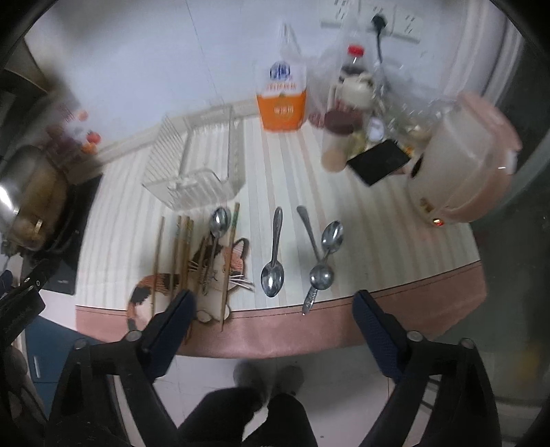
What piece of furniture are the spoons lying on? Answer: A table
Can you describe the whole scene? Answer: Several spoons and chopsticks are laid out on a light table with a pinkish-brown front part, in front of an empty white basket. Behind and beside them are an orange and white package, some bottles and jars, a dark phone-like object and a large pale appliance. Black gripper arms reach in from both sides, and a person's dark-clothed legs show at the bottom.
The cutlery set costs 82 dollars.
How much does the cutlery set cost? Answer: 82 dollars
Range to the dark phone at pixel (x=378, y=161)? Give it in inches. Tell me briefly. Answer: Maybe 16.0 inches.
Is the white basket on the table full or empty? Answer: The white basket is empty.
